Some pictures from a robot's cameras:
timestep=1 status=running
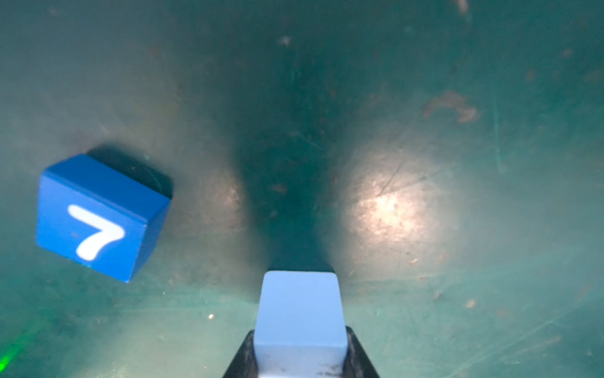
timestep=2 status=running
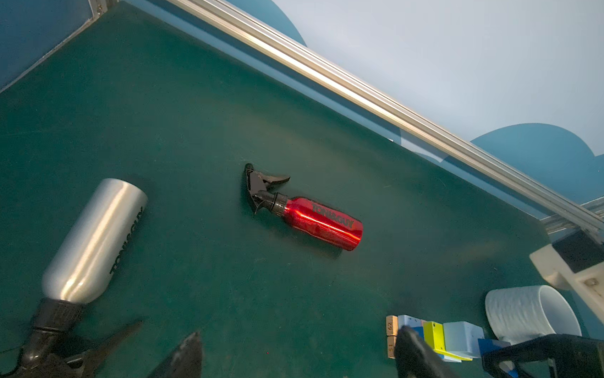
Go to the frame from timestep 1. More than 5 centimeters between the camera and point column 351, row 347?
yes
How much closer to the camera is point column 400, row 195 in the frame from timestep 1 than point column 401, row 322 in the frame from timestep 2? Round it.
25 centimeters
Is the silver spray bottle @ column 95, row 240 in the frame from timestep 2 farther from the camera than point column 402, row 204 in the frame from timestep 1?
yes
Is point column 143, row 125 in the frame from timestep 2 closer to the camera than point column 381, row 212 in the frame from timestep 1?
no
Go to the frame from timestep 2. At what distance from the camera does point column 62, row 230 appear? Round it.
approximately 24 centimeters
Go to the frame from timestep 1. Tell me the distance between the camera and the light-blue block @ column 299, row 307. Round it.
approximately 8 centimeters
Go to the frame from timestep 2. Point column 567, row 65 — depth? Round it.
approximately 40 centimeters
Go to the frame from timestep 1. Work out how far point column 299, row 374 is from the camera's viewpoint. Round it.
approximately 8 centimeters
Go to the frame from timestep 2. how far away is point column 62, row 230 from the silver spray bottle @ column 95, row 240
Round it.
approximately 6 centimeters
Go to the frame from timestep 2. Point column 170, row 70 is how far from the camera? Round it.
approximately 39 centimeters
